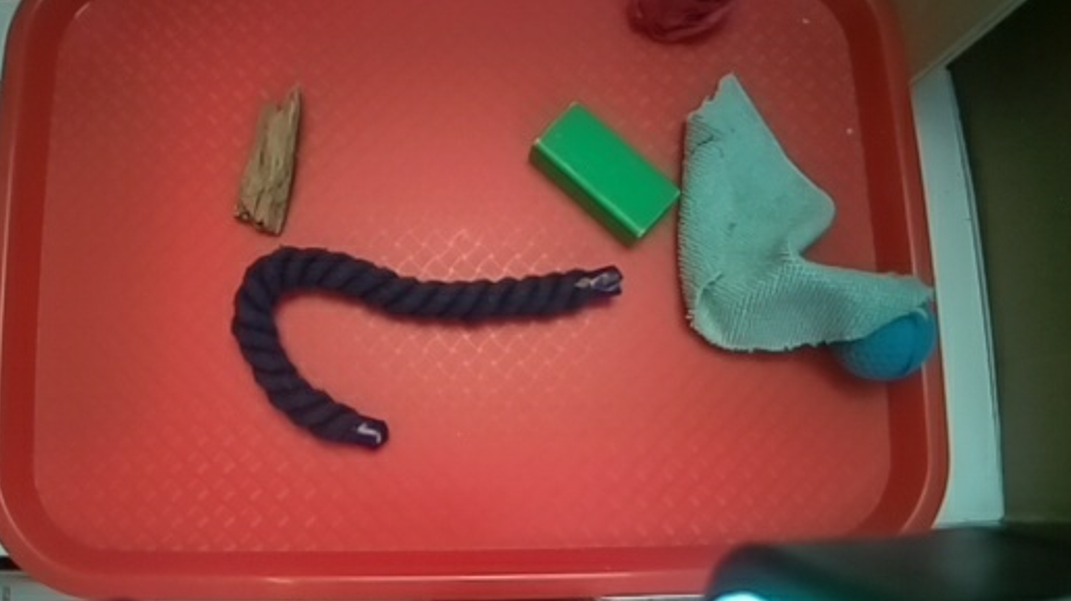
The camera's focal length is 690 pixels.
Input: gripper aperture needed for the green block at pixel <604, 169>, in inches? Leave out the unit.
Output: 1.3
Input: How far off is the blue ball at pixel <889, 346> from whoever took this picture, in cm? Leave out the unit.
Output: 25.8
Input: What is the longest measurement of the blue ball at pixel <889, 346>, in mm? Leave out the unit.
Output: 35
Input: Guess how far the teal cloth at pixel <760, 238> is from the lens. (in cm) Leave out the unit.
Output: 28.2
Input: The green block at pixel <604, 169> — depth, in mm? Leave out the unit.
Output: 286
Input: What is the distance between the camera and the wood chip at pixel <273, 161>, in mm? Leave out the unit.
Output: 282
